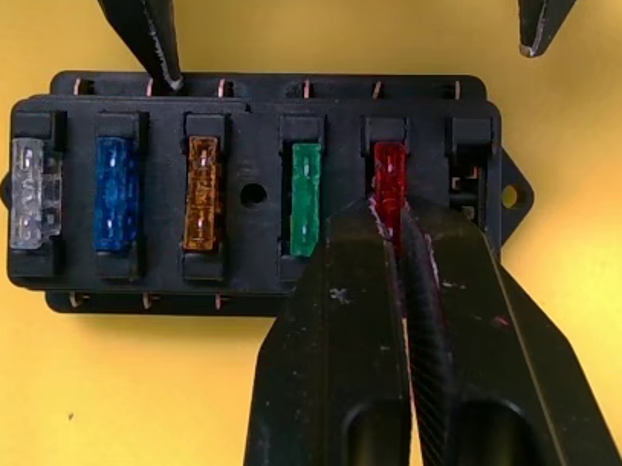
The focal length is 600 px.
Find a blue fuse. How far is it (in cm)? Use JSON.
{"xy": [118, 182], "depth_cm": 11.0}
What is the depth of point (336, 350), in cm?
6.1
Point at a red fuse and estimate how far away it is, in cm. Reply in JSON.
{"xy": [390, 155], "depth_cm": 11.0}
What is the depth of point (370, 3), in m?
0.143
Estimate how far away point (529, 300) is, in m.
0.070
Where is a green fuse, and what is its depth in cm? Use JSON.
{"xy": [306, 170], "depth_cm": 11.2}
